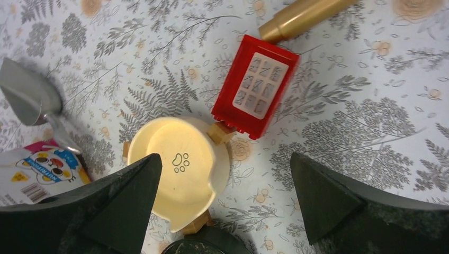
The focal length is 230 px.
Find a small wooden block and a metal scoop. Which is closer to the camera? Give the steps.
Small wooden block: pixel (220, 132), depth ≈ 25.4 cm
Metal scoop: pixel (32, 95), depth ≈ 38.8 cm
Comparison: 25.4 < 38.8
Closer to the camera: small wooden block
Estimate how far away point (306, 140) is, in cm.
26.8
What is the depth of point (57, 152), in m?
0.36
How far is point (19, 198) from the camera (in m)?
0.27
